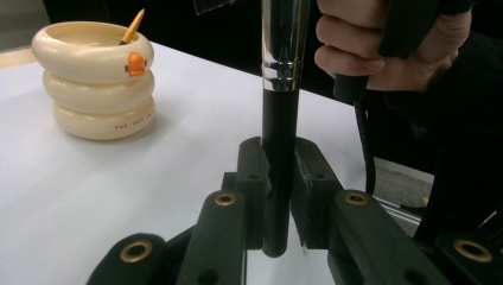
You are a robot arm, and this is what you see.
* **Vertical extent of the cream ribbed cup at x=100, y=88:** 98 mm
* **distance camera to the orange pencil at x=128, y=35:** 267 mm
